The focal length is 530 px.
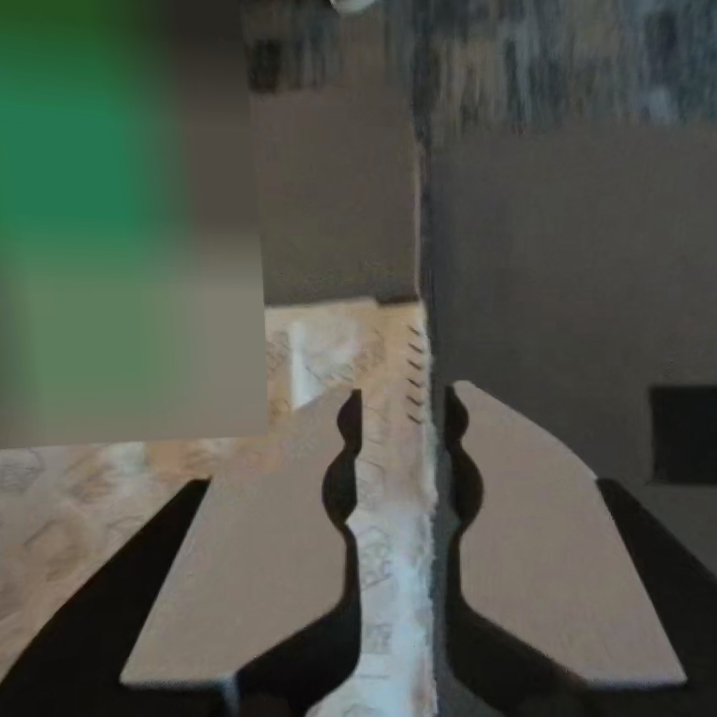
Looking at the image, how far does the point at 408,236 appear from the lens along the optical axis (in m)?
0.251

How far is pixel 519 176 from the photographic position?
29.4 cm

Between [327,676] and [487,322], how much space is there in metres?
0.217

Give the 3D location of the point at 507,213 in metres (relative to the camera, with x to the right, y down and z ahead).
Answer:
(0.082, -0.075, 0.286)

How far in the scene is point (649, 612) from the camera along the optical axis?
0.063m

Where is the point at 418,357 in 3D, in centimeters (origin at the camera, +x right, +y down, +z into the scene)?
(2.7, 0.1, 22.1)

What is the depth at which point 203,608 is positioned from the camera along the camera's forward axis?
0.229 ft

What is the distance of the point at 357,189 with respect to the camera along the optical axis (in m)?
0.265

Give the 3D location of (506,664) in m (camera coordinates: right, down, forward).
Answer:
(0.020, 0.040, 0.062)

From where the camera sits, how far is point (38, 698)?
0.060 meters

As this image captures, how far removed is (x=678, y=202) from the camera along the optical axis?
273mm

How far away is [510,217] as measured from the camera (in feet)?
0.935

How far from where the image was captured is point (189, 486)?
95 mm
